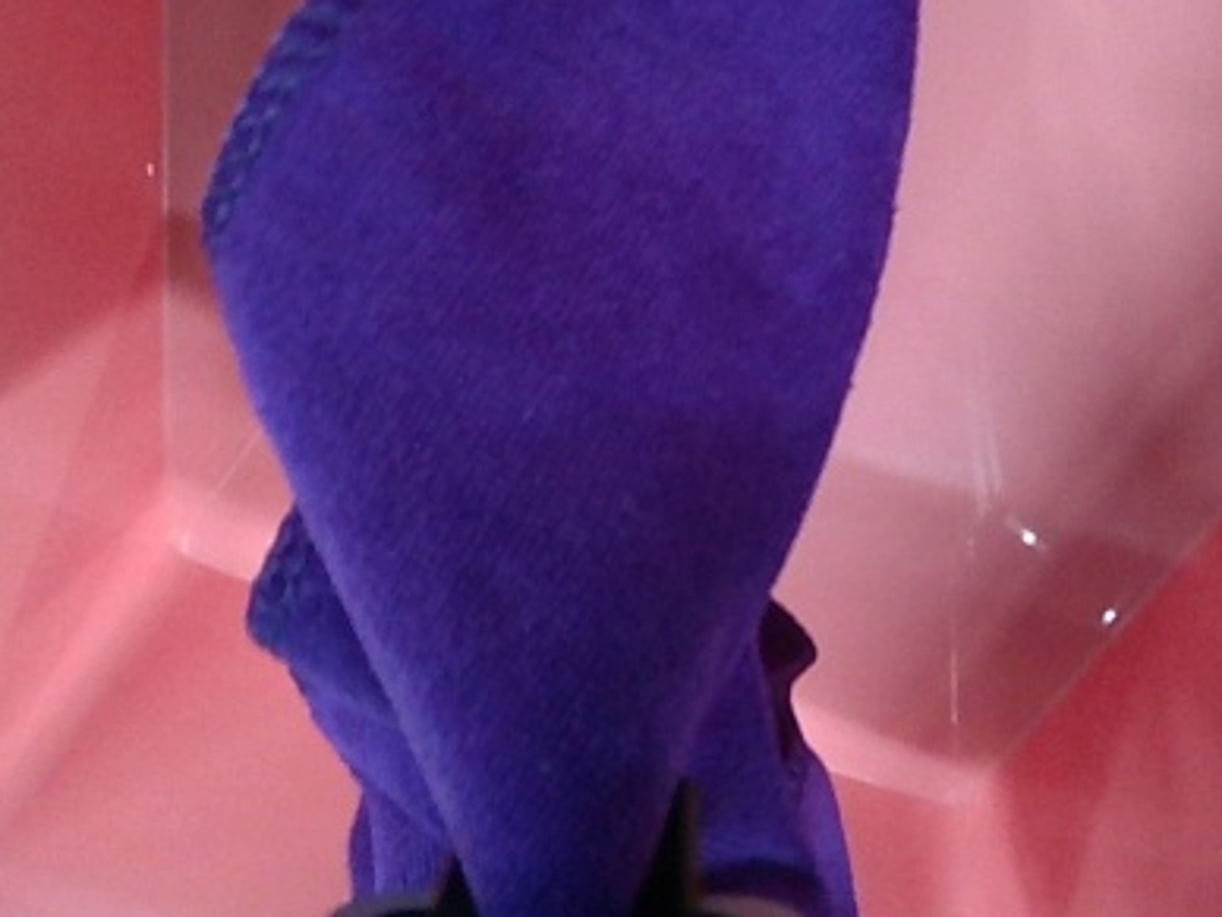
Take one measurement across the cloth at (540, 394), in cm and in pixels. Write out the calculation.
Physical size ≈ 6.8 cm
Opposite edges: (246, 378), (838, 411)
Apparent size = √((838 - 246)² + (411 - 378)²) = 593 px
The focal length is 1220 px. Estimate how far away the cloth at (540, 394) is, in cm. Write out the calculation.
Depth = focal length × physical size / apparent size = 1220 × 6.8 / 593 = 14.0 cm
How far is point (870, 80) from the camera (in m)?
0.15
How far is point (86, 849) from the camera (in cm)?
26.4
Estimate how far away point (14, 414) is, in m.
0.22
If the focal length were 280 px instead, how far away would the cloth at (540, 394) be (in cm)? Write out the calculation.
Depth = focal length × physical size / apparent size = 280 × 6.8 / 593 = 3.2 cm
